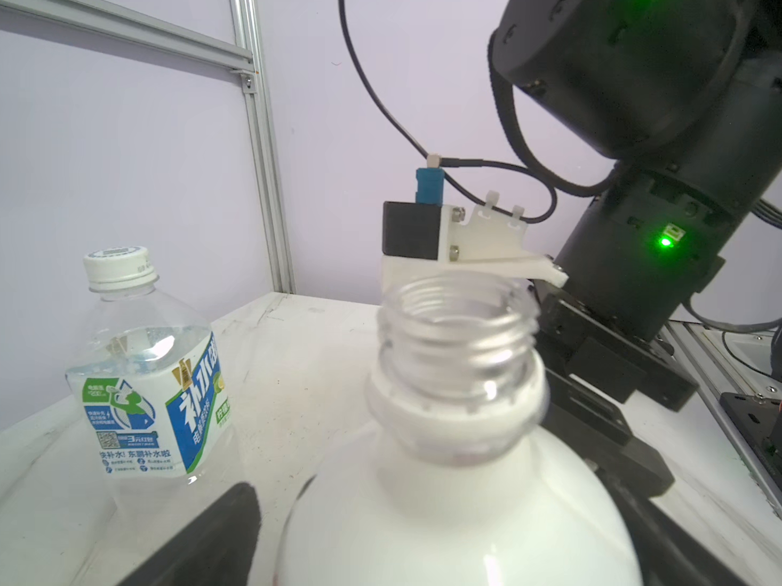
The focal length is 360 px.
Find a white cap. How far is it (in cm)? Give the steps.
Pixel: (118, 262)
Edges: (116, 248), (124, 289)
Apparent span = sqrt((124 - 116)^2 + (289 - 248)^2) = 42 px
Physical span ≈ 2.3 cm
Distance from the camera = focal length * physical span / apparent span = 360 * 2.3 / 42 = 19.7 cm
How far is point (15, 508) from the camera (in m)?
0.28
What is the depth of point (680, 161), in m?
0.14
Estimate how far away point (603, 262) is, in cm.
15.7
